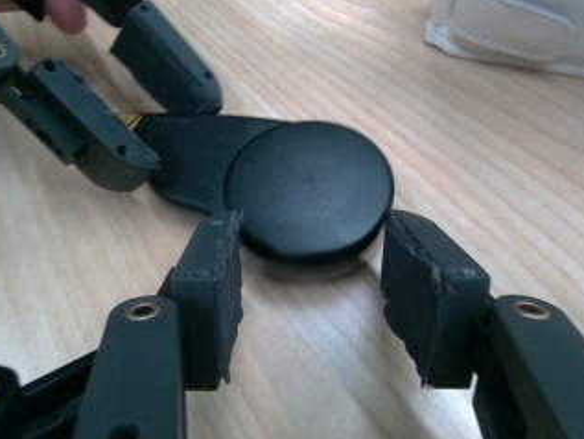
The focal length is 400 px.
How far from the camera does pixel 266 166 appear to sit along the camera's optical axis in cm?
10.2

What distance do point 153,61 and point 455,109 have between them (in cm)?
11.0

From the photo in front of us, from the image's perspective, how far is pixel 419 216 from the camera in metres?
0.09

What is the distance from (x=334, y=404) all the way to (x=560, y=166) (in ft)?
0.36

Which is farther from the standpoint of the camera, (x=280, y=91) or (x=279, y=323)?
(x=280, y=91)

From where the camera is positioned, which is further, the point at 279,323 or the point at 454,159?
the point at 454,159

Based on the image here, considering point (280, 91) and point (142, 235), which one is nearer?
point (142, 235)

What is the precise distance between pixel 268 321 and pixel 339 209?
0.04m

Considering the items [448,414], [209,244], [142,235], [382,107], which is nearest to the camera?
[209,244]

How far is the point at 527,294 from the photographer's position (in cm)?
11.2

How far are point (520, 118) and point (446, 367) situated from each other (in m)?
0.11

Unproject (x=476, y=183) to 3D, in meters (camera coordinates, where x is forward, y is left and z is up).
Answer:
(0.133, -0.060, 0.012)

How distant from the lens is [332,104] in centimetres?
15.5

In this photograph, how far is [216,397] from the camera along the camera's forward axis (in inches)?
3.85

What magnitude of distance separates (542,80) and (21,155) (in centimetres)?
20.2

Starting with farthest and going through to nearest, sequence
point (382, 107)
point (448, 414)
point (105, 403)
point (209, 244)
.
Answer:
1. point (382, 107)
2. point (448, 414)
3. point (209, 244)
4. point (105, 403)

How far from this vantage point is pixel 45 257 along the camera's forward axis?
120mm

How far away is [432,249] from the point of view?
74mm

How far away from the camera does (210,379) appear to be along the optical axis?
7.0 cm

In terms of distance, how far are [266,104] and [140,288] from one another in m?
0.08

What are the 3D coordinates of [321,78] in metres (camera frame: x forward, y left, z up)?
(0.163, -0.012, 0.057)

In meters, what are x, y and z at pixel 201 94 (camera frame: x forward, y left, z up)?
(0.132, 0.030, 0.041)

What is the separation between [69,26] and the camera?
142 mm
